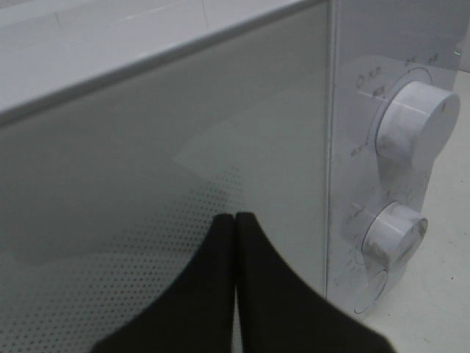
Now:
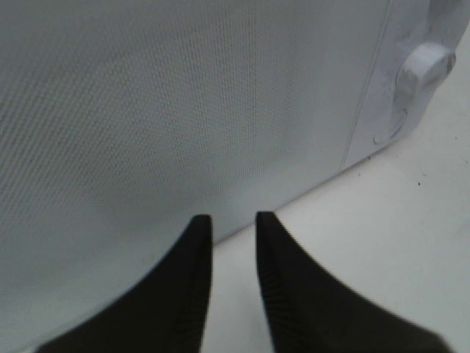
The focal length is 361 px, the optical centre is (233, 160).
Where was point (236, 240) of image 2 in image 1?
out of view
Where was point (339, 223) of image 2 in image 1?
out of view
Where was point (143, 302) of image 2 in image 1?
on the gripper
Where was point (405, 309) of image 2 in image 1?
out of view
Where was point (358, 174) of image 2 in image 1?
hidden
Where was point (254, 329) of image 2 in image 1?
out of view
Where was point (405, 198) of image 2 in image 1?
out of view
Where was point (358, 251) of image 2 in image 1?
out of view
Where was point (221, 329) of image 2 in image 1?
out of view
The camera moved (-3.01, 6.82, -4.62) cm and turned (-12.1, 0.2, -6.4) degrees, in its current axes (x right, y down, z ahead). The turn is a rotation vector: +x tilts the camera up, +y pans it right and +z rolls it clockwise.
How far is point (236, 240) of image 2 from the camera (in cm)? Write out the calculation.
Same point in image 1: out of view, so can't triangulate
Depth ≈ 29.5 cm
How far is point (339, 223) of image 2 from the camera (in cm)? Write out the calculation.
Same point in image 1: out of view, so can't triangulate
Depth ≈ 30.0 cm
